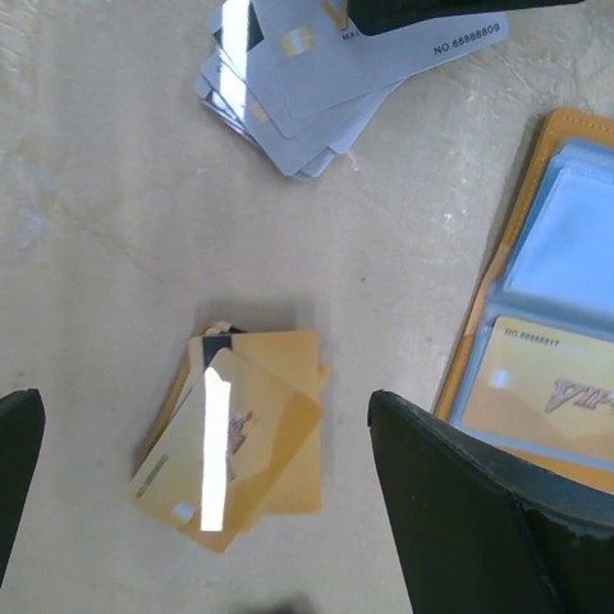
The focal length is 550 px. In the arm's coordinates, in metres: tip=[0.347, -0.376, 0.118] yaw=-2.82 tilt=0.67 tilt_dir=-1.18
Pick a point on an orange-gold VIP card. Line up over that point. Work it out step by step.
Orange-gold VIP card: pixel (572, 390)
Going straight down, the gripper lands at: (221, 334)
Offset right in the picture ≈ 0.158 m
Offset up in the picture ≈ -0.026 m
Picture right, in the arm's axes = (cos(yaw), sin(yaw)) = (cos(-2.82), sin(-2.82)) = (-0.949, -0.316)
Picture up, in the arm's axes = (-sin(yaw), cos(yaw)) = (0.316, -0.949)
Move = offset right × picture right + offset up × picture up = 0.158 × (-0.949, -0.316) + (-0.026) × (0.316, -0.949) = (-0.158, -0.025) m
New position = tip + move = (0.347, -0.376) + (-0.158, -0.025) = (0.189, -0.401) m
Distance to move = √((-0.158)² + (-0.025)²) = 0.160 m
Lined up before the move (within 0.02 m)? 0.160 ≥ 0.02, so no
